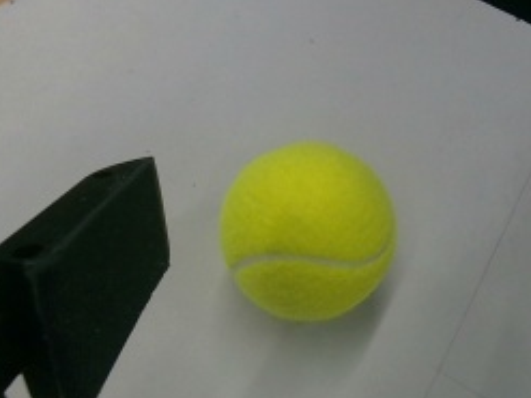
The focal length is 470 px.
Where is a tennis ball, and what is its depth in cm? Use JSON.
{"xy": [308, 216], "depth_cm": 14.8}
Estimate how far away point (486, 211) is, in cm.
23.9
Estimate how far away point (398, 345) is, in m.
0.198
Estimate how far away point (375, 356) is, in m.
0.194
